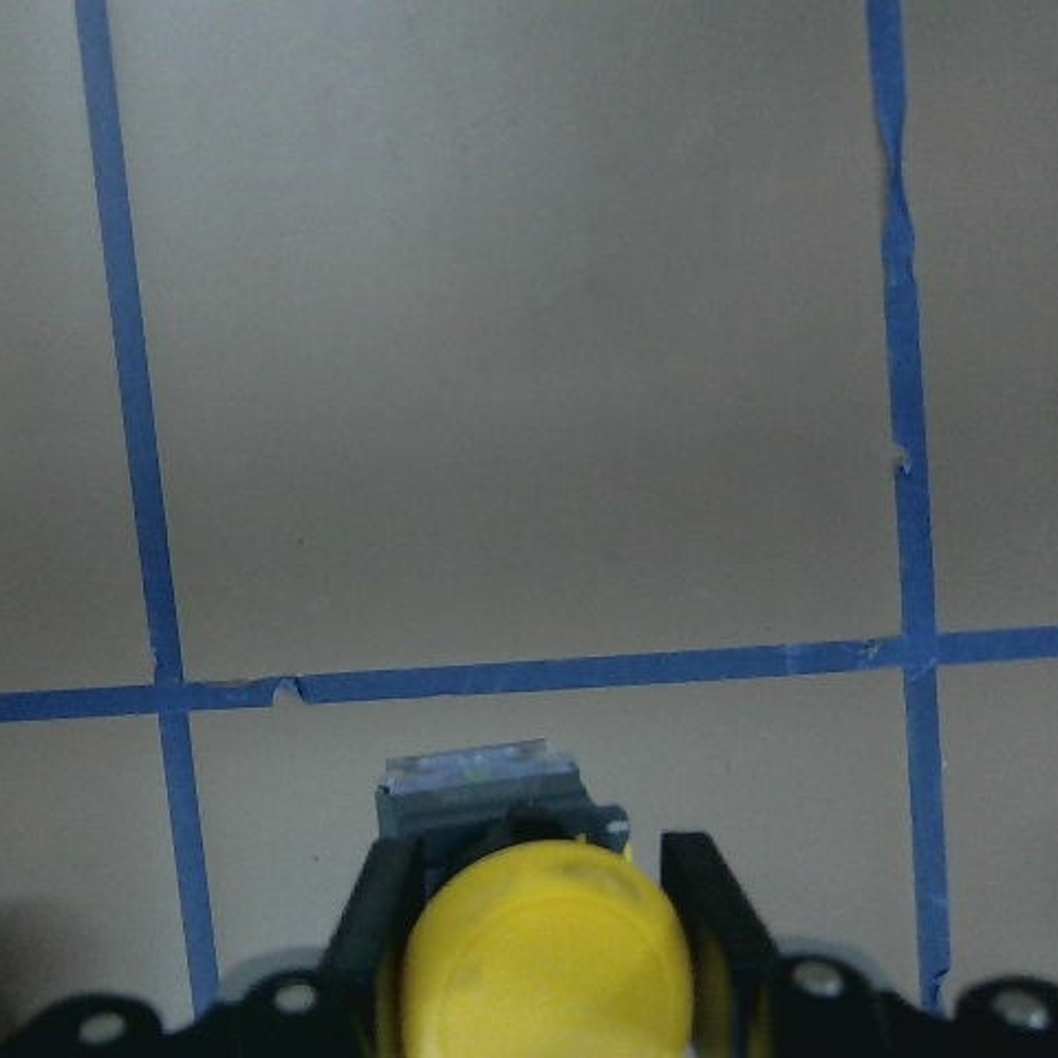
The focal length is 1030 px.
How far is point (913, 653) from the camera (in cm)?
32.0
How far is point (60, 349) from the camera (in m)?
0.33
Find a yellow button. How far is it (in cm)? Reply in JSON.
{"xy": [547, 948], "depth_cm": 13.1}
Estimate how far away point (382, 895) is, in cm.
13.8
